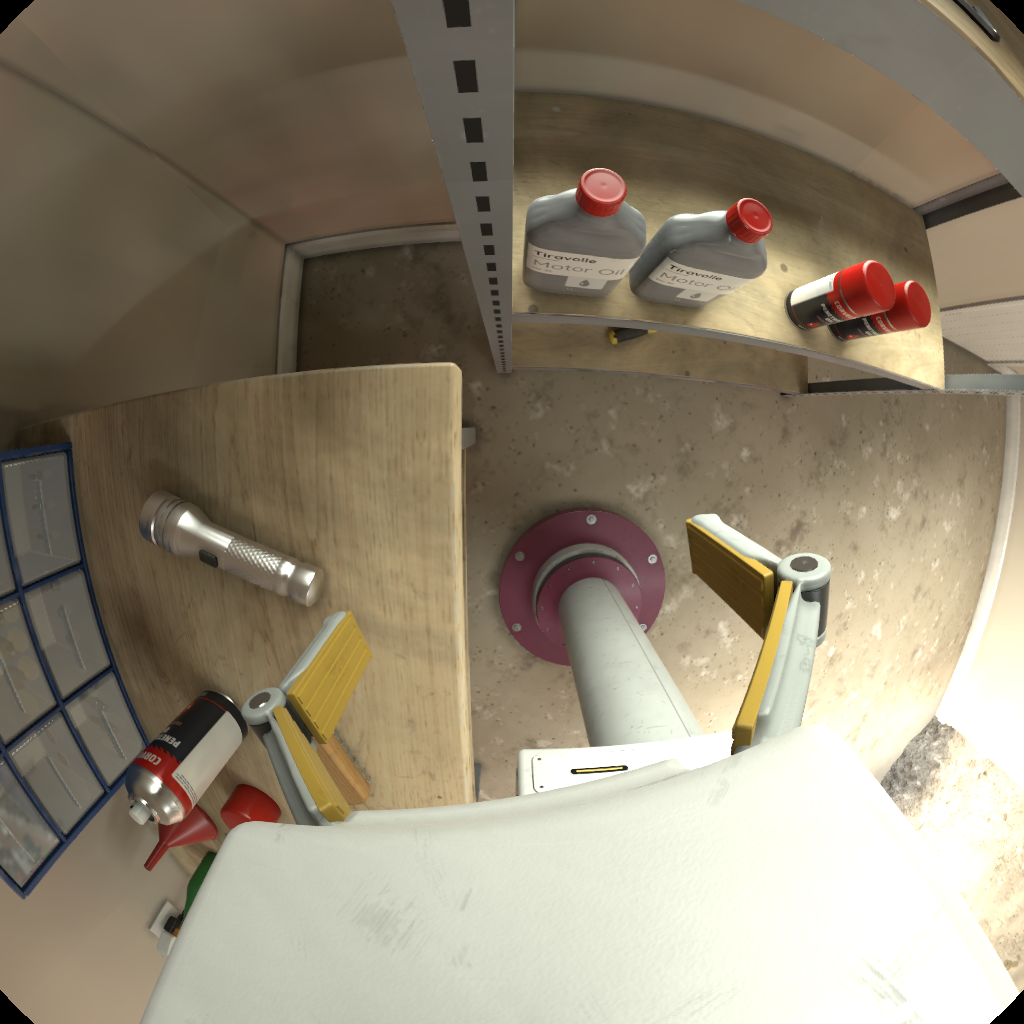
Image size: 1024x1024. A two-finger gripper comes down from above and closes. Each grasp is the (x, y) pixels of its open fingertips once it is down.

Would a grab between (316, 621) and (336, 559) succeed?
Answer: No

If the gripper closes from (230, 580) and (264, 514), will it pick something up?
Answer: Yes

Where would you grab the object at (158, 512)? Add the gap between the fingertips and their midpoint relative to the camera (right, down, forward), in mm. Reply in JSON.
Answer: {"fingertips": [[229, 575], [232, 505]], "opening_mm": 60, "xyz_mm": [-221, 23, 280]}

